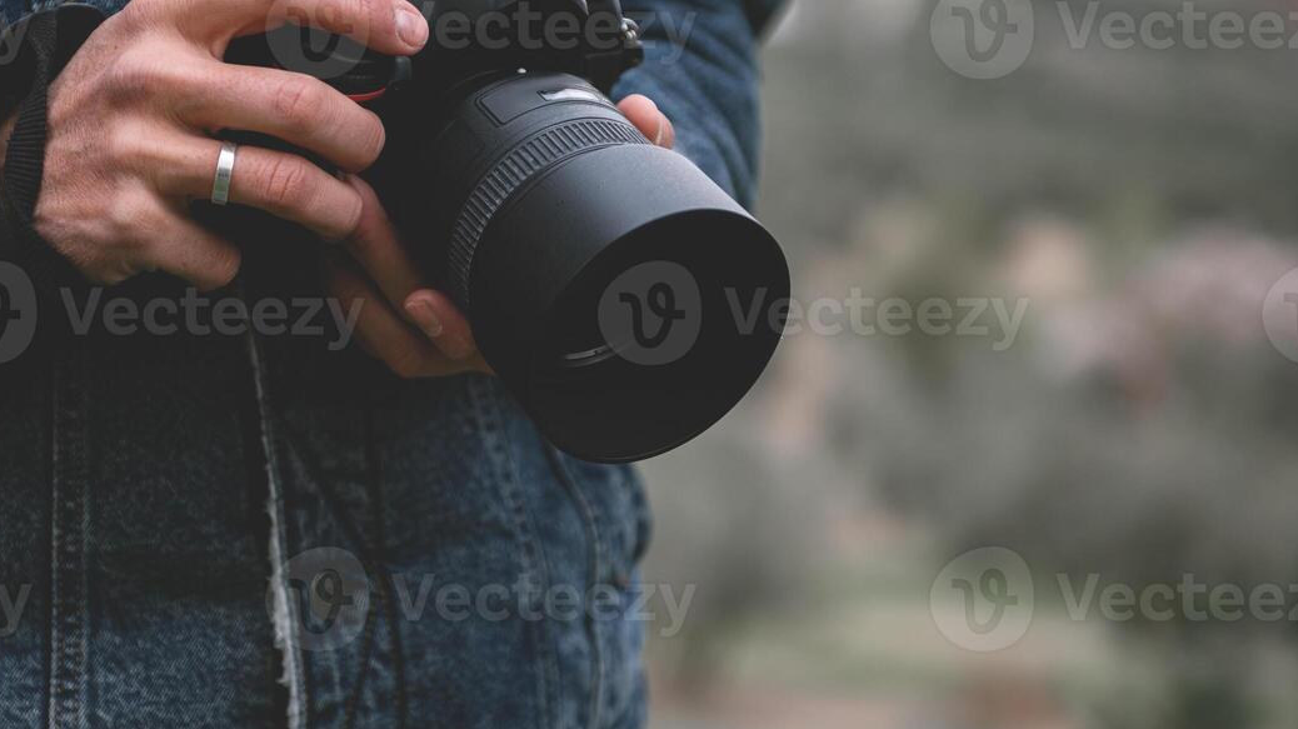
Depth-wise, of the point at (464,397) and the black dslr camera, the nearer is the black dslr camera.
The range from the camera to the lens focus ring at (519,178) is 61 cm.
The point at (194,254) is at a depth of 61 cm.
